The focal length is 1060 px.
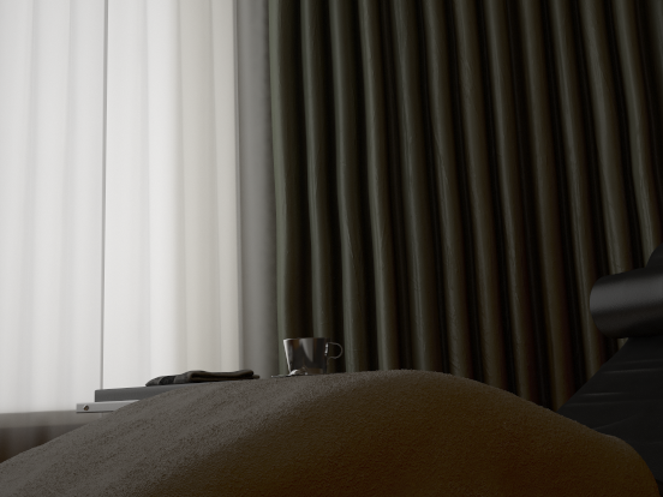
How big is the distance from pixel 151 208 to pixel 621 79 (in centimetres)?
143

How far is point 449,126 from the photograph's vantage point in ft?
10.2

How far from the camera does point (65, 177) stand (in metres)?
2.92

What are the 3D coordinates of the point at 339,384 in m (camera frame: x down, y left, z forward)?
(0.15, -0.01, 1.22)

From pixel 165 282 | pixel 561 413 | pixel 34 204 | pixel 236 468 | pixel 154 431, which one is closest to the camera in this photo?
pixel 236 468

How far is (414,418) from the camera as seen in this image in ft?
3.94

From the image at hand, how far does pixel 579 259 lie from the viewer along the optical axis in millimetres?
3052

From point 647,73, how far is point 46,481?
2.35m

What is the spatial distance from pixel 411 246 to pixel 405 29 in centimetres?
66

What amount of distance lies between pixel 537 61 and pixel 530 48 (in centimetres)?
5

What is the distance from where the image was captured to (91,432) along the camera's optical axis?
1466 millimetres

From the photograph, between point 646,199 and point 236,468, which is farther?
point 646,199

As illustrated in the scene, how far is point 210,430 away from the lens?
47.1 inches

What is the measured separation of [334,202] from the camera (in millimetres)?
3220

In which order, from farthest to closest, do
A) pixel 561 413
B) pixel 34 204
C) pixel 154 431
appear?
pixel 34 204
pixel 561 413
pixel 154 431

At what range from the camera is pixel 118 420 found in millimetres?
1490

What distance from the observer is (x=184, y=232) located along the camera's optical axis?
310cm

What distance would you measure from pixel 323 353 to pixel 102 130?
1173 mm

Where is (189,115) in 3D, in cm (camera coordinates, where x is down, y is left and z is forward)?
(-40, 43, 319)

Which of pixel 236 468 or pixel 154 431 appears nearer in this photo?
pixel 236 468

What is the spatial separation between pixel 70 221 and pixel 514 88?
4.46 feet

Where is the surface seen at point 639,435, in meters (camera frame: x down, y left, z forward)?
(0.31, -0.52, 1.84)

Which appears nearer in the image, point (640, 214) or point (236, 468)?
point (236, 468)
